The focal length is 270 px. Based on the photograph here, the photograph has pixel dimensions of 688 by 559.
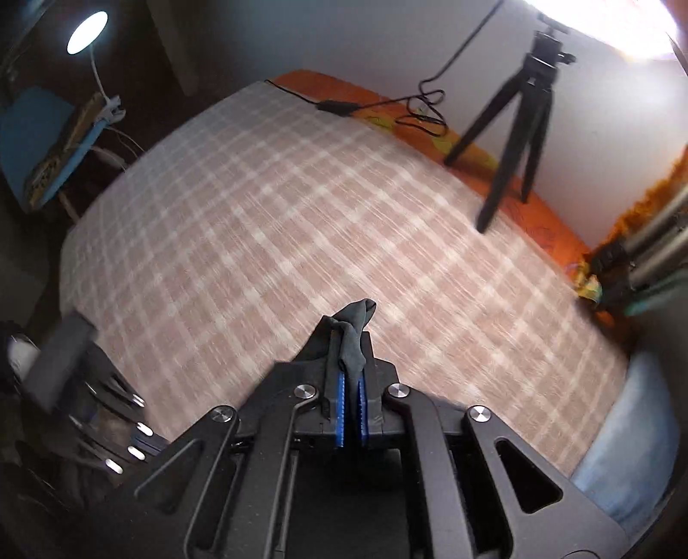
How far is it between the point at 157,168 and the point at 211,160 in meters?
0.124

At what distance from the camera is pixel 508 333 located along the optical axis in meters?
0.210

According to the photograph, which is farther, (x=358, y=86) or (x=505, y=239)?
(x=358, y=86)

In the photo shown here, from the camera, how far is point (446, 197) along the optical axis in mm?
272

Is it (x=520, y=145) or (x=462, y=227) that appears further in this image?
(x=462, y=227)

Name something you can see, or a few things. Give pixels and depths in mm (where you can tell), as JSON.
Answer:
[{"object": "pants", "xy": [355, 328]}, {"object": "cable", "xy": [338, 107]}, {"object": "bed", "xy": [300, 223], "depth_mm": 266}, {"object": "lamp", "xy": [86, 26]}, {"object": "black tripod", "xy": [517, 128], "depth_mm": 178}]

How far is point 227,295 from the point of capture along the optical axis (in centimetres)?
23.8

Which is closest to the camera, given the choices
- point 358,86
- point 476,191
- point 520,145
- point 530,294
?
point 520,145

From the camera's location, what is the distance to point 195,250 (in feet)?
0.859

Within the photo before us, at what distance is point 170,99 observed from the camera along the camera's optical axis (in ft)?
3.606

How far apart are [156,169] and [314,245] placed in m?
0.332

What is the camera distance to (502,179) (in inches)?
8.49

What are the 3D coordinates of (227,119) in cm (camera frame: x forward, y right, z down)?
(36.8, -20.4, -27.3)

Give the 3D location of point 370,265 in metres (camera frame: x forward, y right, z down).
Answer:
(0.244, 0.024, -0.010)

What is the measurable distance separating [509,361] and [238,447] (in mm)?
231

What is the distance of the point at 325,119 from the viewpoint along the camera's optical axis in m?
0.338

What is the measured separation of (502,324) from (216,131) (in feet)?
1.590

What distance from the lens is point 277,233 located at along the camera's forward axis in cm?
26.3
